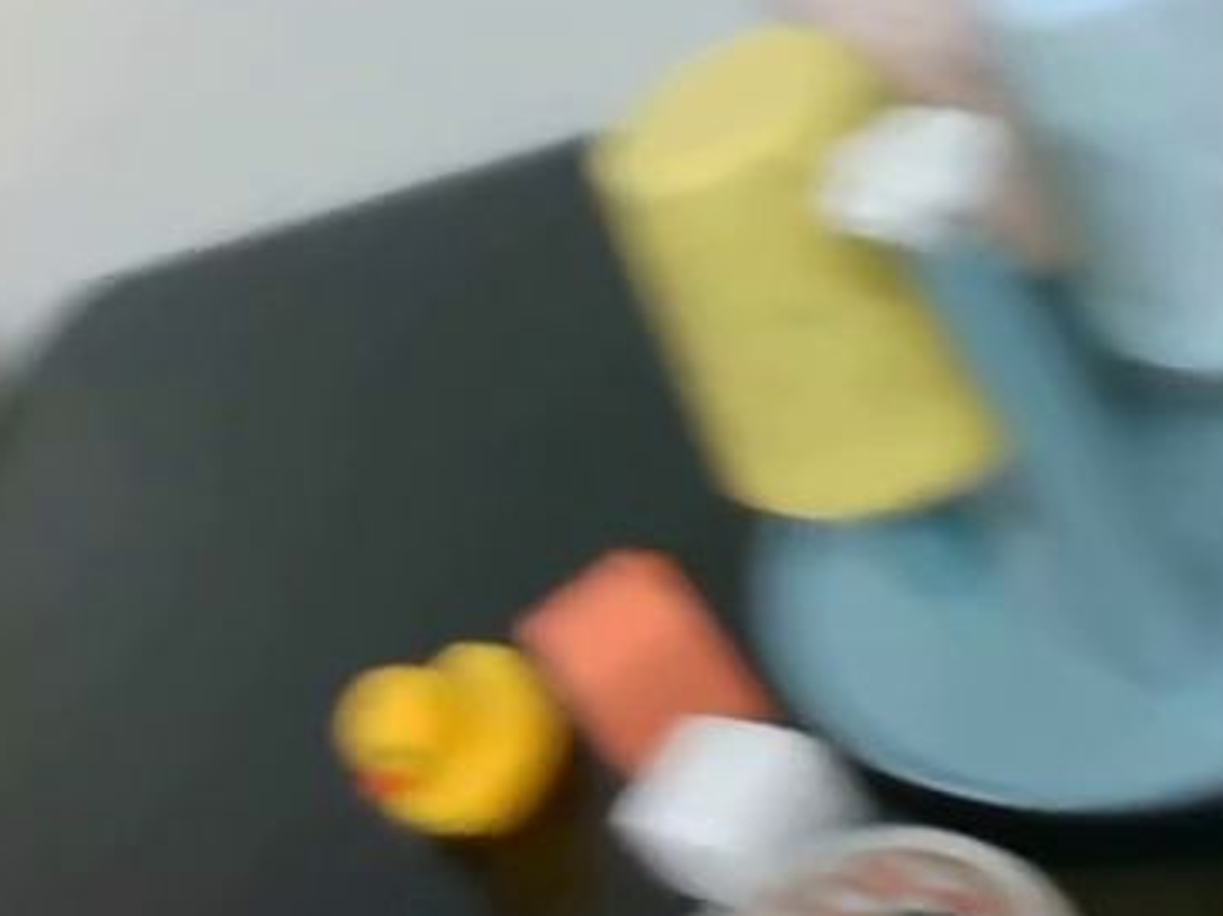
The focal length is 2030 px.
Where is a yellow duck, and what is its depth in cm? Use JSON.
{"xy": [449, 742], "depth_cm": 45.6}
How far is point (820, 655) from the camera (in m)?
0.432
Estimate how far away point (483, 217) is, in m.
0.683
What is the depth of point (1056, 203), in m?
0.377
